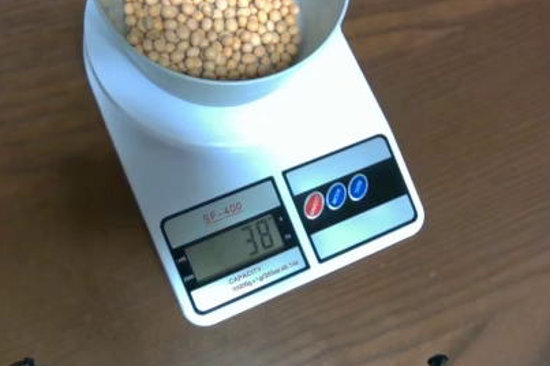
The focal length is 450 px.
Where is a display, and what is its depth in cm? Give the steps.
Pixel: (246, 242)
Opposite edges: (191, 267), (277, 229)
Span in pixels = sqrt((277 - 191)^2 + (267 - 229)^2) = 94 px
Real span ≈ 5.1 cm
Distance = focal length * real span / span in pixels = 450 * 5.1 / 94 = 24.4 cm
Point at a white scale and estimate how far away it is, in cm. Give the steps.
Pixel: (270, 182)
Opposite edges: (125, 172), (362, 73)
Span in pixels = sqrt((362 - 125)^2 + (172 - 73)^2) = 257 px
Real span ≈ 15.1 cm
Distance = focal length * real span / span in pixels = 450 * 15.1 / 257 = 26.4 cm
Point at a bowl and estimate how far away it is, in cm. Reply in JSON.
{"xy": [325, 12], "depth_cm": 21.6}
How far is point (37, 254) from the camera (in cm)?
24.4
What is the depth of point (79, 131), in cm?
26.1
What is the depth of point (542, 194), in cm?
29.0
